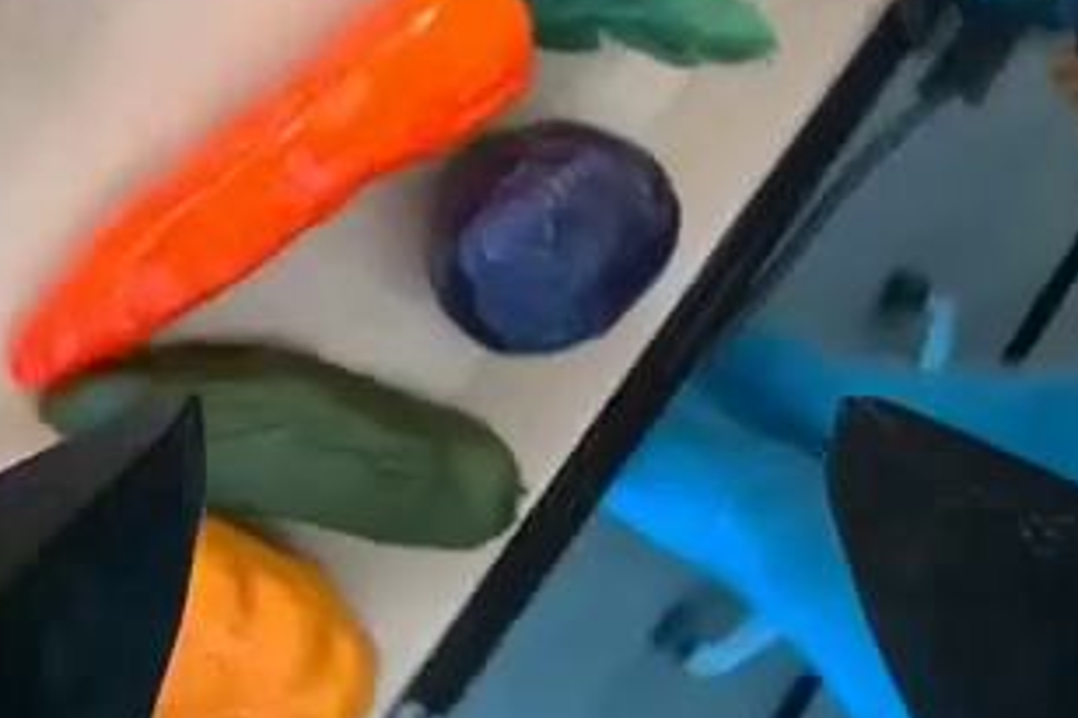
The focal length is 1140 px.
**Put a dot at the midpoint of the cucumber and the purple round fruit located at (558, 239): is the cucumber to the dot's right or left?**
left

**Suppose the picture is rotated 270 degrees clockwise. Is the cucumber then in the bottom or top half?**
bottom

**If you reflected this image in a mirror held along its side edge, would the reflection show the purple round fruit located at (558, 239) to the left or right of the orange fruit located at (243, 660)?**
left

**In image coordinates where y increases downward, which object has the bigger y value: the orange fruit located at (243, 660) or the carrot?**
the orange fruit

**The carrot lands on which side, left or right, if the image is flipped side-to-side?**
right

